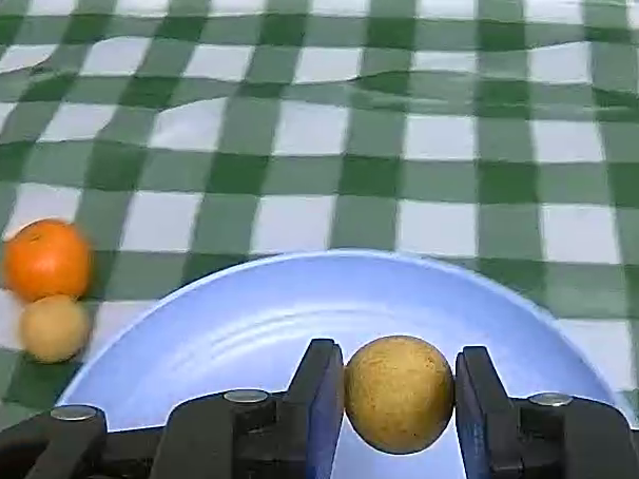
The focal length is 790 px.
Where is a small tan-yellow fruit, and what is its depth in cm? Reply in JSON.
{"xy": [398, 391], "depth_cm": 13.0}
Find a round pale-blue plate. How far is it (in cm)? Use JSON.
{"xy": [218, 347], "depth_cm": 28.5}
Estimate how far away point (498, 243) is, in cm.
33.3
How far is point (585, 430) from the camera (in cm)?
9.0
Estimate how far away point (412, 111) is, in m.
0.392
